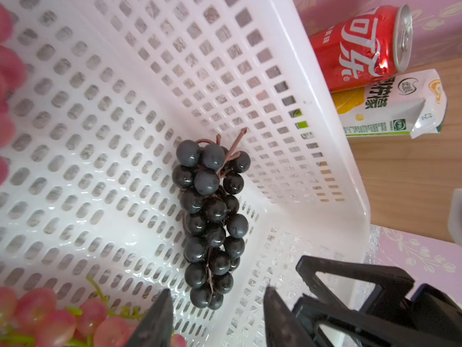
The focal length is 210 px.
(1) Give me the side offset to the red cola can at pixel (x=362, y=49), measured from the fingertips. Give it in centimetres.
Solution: Right 13.4 centimetres
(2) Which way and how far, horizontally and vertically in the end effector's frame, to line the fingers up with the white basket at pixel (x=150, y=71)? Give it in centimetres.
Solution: Left 4.9 centimetres, then up 8.5 centimetres
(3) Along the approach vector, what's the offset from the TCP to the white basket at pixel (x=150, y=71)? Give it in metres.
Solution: 0.103 metres
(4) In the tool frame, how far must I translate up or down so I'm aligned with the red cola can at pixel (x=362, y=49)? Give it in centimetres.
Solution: Up 10.1 centimetres
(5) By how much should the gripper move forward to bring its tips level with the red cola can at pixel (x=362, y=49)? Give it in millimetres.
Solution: 162 millimetres
